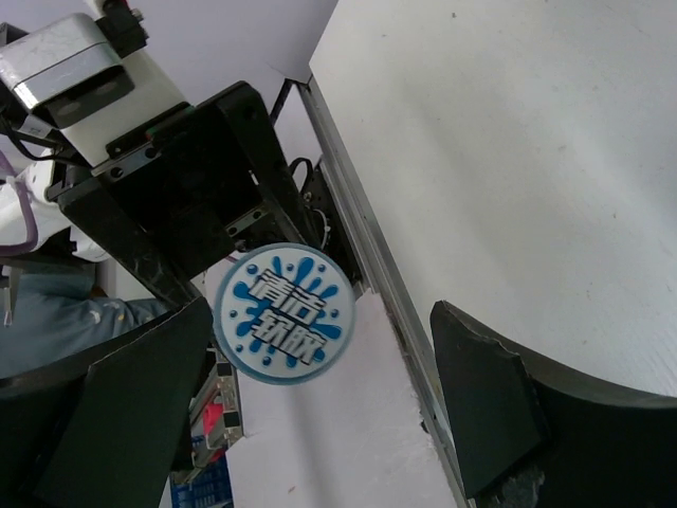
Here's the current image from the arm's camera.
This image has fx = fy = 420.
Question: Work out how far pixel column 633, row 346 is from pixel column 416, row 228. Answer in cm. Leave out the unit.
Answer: 22.7

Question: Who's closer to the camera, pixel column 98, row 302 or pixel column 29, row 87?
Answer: pixel column 29, row 87

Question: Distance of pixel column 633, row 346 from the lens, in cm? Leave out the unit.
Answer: 26.3

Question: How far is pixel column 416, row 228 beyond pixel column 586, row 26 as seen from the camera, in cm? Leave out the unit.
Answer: 13.8

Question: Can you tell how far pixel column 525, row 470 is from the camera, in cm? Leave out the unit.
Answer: 7.7

